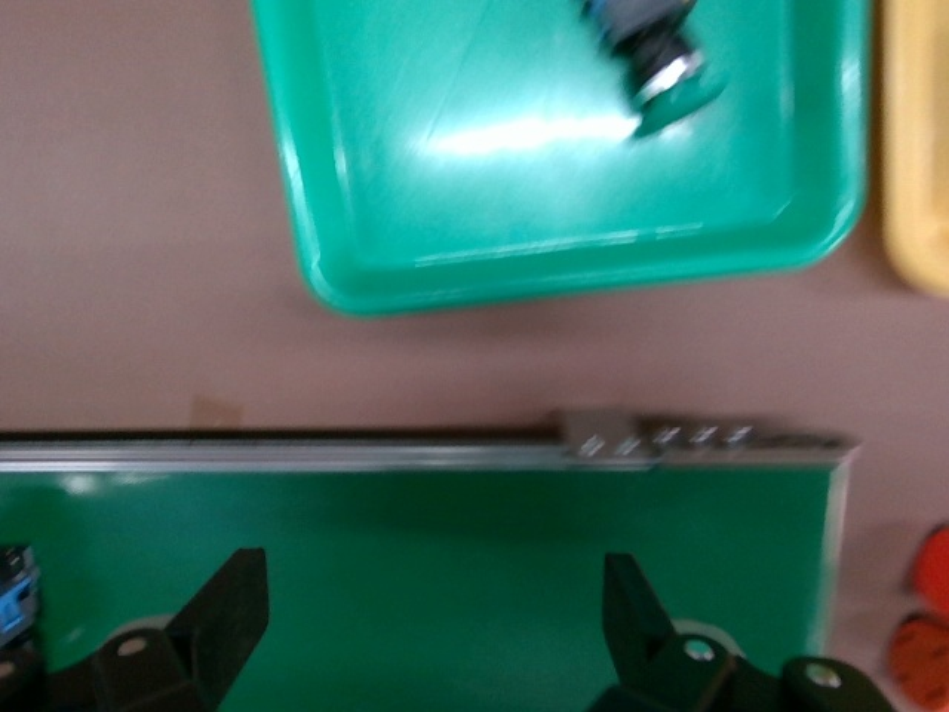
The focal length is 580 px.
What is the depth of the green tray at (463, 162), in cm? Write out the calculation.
Real size ≈ 25.4 cm
Opposite edges: (280, 157), (863, 157)
Size in the image = 863 − 280 = 583 px
Distance = focal length × real size ÷ size in the image = 580 × 25.4 ÷ 583 = 25.3 cm
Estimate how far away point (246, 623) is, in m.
0.137
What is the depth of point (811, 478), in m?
0.230
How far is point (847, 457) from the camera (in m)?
0.231
